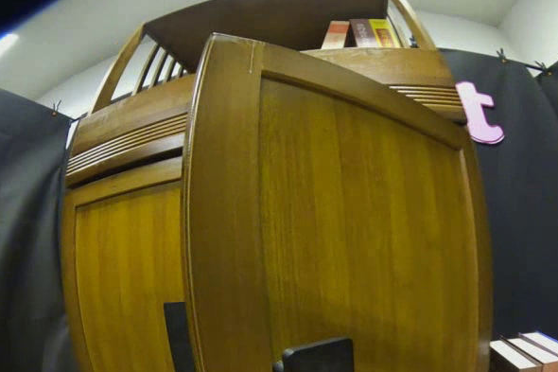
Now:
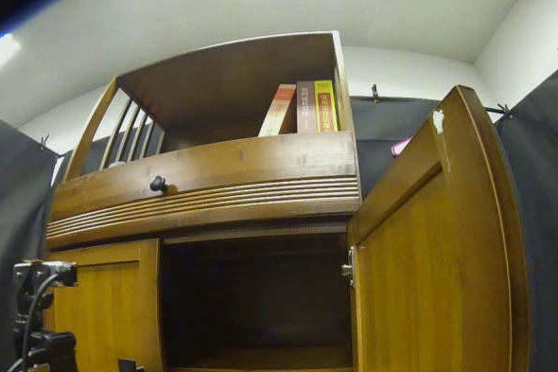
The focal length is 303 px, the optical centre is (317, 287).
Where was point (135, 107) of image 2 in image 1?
[163, 53]
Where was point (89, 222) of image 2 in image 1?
[120, 147]
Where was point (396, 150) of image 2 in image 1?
hidden
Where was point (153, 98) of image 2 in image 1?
[183, 45]
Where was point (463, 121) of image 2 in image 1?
moved
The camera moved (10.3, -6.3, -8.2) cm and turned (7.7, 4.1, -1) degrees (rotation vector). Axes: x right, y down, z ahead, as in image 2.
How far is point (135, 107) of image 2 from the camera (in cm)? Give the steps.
In image 1: (163, 53)
Lens distortion: too large to triangulate
Depth ≈ 67.4 cm
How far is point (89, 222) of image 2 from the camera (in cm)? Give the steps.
In image 1: (120, 147)
Lens distortion: too large to triangulate
Depth ≈ 41.7 cm
